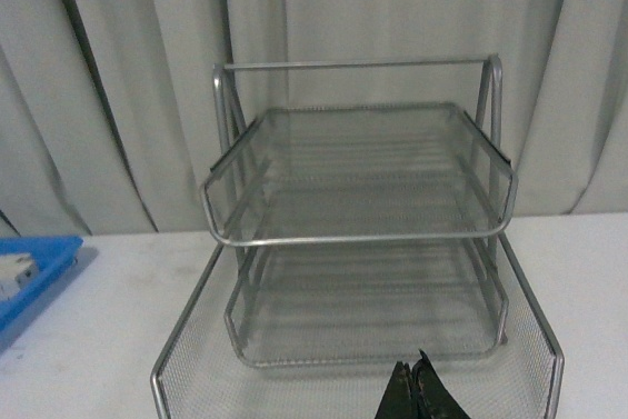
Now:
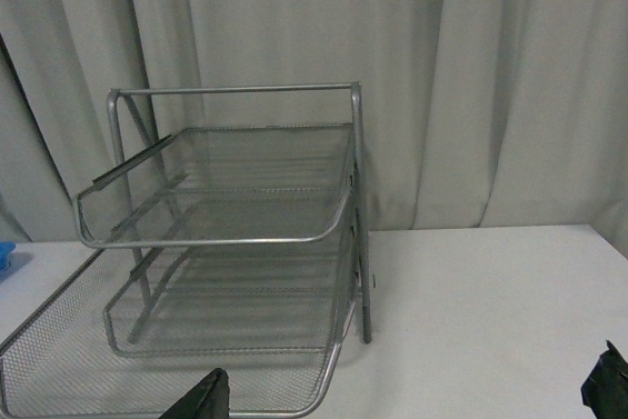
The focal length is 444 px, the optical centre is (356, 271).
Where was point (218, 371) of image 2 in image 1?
on the gripper
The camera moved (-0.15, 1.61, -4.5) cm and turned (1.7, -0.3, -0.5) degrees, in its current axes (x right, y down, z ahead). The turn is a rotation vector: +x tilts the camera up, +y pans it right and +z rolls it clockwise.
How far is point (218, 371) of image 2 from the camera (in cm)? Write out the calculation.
In image 1: it moves with the camera, so can't triangulate
Depth: about 9.7 cm
